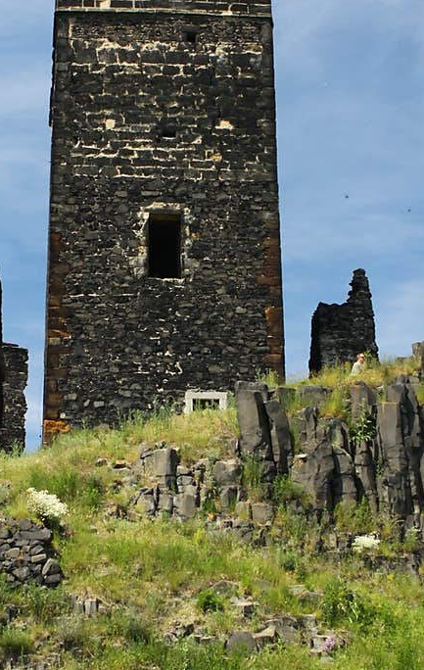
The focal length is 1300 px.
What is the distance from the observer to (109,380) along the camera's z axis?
887 inches

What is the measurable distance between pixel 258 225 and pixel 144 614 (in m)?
9.69

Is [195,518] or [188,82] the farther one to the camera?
[188,82]

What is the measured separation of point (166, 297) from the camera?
2308cm

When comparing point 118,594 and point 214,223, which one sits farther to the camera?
point 214,223

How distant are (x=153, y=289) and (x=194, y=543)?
699cm

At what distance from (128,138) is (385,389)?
741cm

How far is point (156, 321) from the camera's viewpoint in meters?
22.9

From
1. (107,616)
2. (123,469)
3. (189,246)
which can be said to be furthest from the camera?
(189,246)

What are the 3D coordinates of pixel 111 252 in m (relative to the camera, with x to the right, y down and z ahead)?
(-1.80, -1.47, 23.14)

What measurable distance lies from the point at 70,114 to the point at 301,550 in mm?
9942

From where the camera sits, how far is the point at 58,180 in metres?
23.3

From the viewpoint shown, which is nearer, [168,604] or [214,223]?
[168,604]

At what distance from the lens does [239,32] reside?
2443 centimetres

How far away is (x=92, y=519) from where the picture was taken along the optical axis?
17.5 m

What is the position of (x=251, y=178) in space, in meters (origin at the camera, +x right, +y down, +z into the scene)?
(0.71, -2.85, 23.81)

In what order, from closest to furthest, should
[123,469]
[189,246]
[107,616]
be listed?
[107,616], [123,469], [189,246]

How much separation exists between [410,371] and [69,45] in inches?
356

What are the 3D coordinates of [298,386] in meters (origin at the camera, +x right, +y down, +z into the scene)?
(1.29, 0.77, 19.60)

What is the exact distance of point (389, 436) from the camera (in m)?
18.7

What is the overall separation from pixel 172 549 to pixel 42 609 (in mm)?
1972

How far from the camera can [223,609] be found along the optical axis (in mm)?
15879

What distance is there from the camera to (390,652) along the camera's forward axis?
50.3 feet
